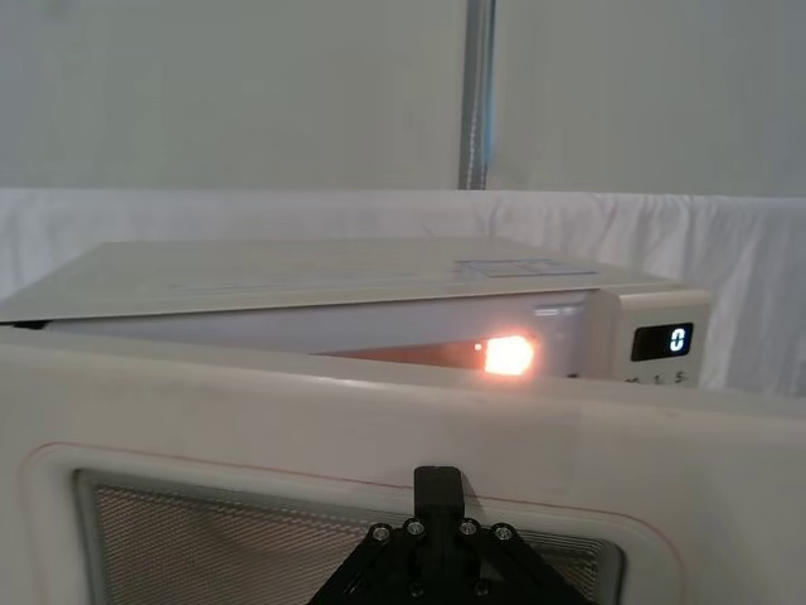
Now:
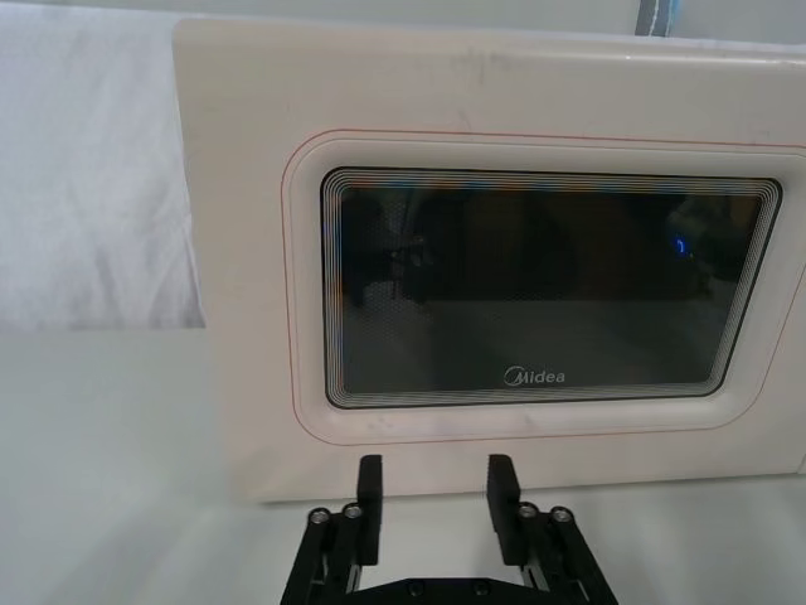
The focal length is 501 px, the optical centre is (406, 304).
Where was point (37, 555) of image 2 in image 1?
out of view
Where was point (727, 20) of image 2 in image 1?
[532, 156]
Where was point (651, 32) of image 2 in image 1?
[473, 167]
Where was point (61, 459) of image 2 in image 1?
out of view
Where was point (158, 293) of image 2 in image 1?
out of view
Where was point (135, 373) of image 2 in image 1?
out of view
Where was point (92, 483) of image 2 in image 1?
out of view
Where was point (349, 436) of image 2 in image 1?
out of view
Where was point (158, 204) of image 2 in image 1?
out of view
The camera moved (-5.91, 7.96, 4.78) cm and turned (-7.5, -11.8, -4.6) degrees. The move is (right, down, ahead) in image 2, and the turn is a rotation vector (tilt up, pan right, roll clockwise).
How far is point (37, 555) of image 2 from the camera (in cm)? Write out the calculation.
Same point in image 1: out of view, so can't triangulate
Estimated depth: about 26.9 cm
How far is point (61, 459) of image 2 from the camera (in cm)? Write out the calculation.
Same point in image 1: out of view, so can't triangulate
Estimated depth: about 33.7 cm
